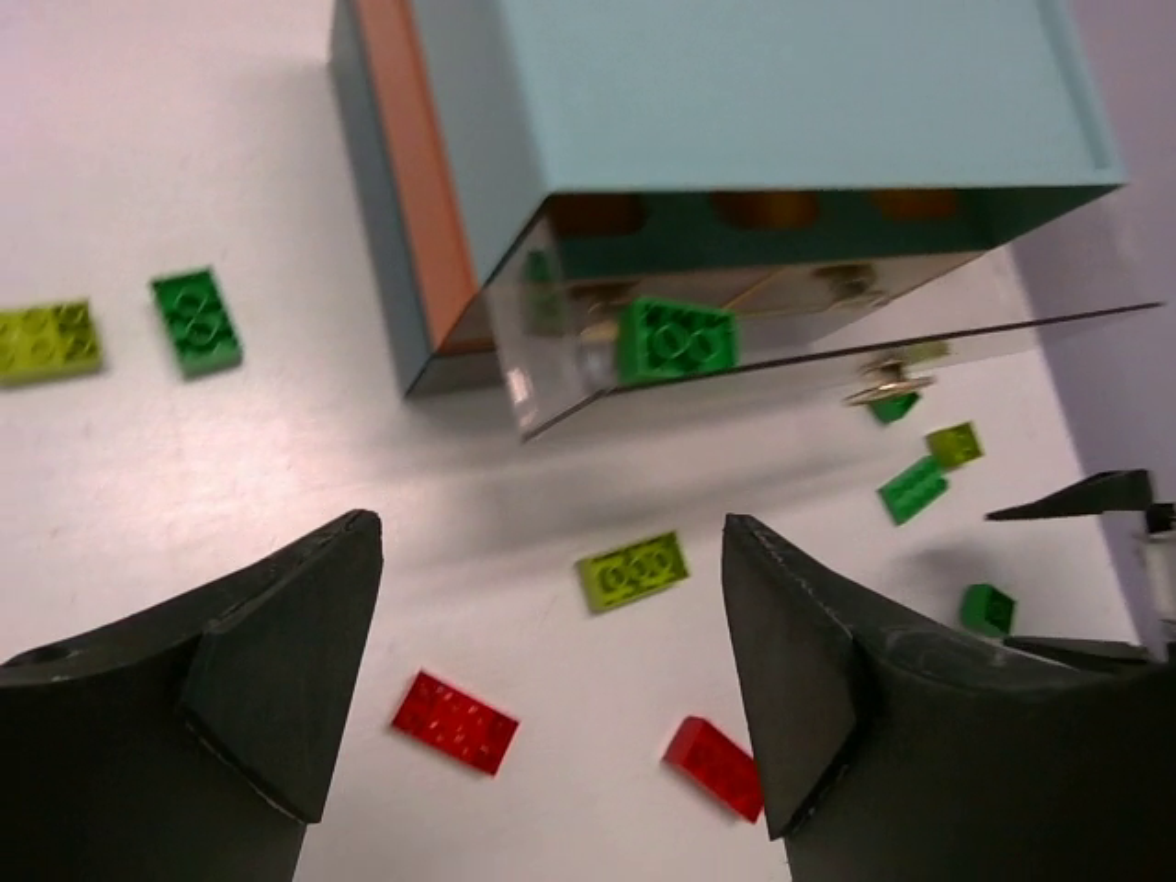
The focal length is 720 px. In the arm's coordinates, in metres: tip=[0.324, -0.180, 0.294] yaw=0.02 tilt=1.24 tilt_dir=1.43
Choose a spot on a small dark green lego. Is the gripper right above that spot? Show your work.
Small dark green lego: at (197, 322)
Spot straight below the gripper: (348, 623)
Error right in the image ≈ -0.095 m
Error up in the image ≈ 0.147 m
Image right, in the arm's axes = (cos(yaw), sin(yaw)) = (cos(0.02), sin(0.02)) = (1.000, 0.020)
Image up, in the arm's axes = (-sin(yaw), cos(yaw)) = (-0.020, 1.000)
Move = error right · image right + error up · image up = -0.095 · (1.000, 0.020) + 0.147 · (-0.020, 1.000) = (-0.098, 0.145) m
New position = tip + move = (0.324, -0.180) + (-0.098, 0.145) = (0.226, -0.035) m
Distance to move = √((-0.098)² + 0.145²) = 0.175 m
Lined up (within 0.02 m)? 0.175 ≥ 0.02, so no
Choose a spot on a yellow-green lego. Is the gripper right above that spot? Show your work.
Yellow-green lego: at (50, 340)
Spot straight below the gripper: (348, 623)
Error right in the image ≈ -0.158 m
Error up in the image ≈ 0.125 m
Image right, in the arm's axes = (cos(yaw), sin(yaw)) = (cos(0.02), sin(0.02)) = (1.000, 0.020)
Image up, in the arm's axes = (-sin(yaw), cos(yaw)) = (-0.020, 1.000)
Move = error right · image right + error up · image up = -0.158 · (1.000, 0.020) + 0.125 · (-0.020, 1.000) = (-0.161, 0.122) m
New position = tip + move = (0.324, -0.180) + (-0.161, 0.122) = (0.163, -0.058) m
Distance to move = √((-0.161)² + 0.122²) = 0.202 m
Lined up (within 0.02 m)? 0.202 ≥ 0.02, so no
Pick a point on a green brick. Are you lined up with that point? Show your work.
Green brick: at (618, 577)
Spot straight below the gripper: (348, 623)
Error right in the image ≈ 0.156 m
Error up in the image ≈ 0.032 m
Image right, in the arm's axes = (cos(yaw), sin(yaw)) = (cos(0.02), sin(0.02)) = (1.000, 0.020)
Image up, in the arm's axes = (-sin(yaw), cos(yaw)) = (-0.020, 1.000)
Move = error right · image right + error up · image up = 0.156 · (1.000, 0.020) + 0.032 · (-0.020, 1.000) = (0.155, 0.035) m
New position = tip + move = (0.324, -0.180) + (0.155, 0.035) = (0.479, -0.145) m
Distance to move = √(0.155² + 0.035²) = 0.159 m
Lined up (within 0.02 m)? 0.159 ≥ 0.02, so no
